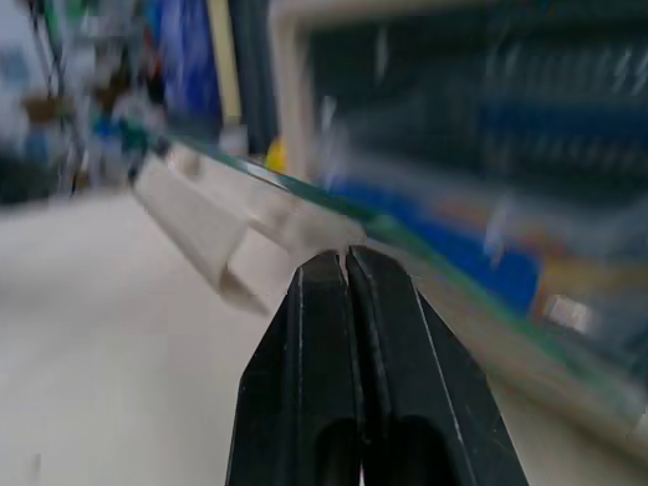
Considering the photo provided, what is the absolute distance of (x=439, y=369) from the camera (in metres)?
0.064

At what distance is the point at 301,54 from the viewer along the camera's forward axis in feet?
1.083

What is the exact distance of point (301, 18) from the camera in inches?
12.26

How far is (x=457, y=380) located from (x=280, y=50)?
30.7 cm

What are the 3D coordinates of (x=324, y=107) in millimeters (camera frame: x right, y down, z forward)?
(0, -95, 342)

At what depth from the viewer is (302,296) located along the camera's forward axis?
0.240ft

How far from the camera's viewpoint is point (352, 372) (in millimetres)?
63

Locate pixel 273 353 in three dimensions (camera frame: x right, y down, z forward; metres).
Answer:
(-0.007, 0.015, 0.067)

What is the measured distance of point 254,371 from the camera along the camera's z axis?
65mm

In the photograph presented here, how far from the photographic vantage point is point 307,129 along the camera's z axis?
1.128 ft

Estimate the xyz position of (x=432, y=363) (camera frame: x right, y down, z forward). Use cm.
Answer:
(1.4, 1.6, 6.5)

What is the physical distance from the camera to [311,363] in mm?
63

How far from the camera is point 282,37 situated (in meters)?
0.326
